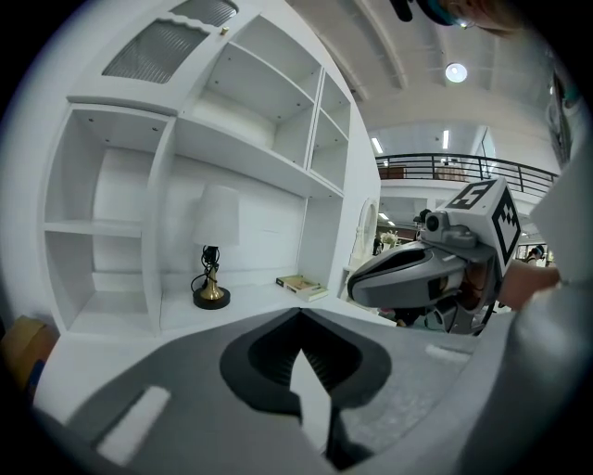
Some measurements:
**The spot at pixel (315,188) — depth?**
about 0.606 metres

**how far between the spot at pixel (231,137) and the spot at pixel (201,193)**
about 0.272 metres

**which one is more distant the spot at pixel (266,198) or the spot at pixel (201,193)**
the spot at pixel (266,198)

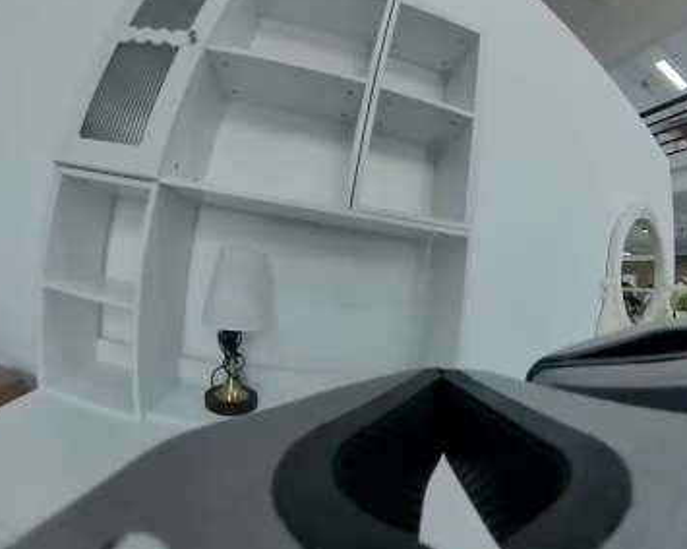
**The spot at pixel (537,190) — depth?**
about 0.902 metres

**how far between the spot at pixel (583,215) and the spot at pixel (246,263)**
about 1.265 metres

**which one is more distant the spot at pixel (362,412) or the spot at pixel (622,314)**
the spot at pixel (622,314)

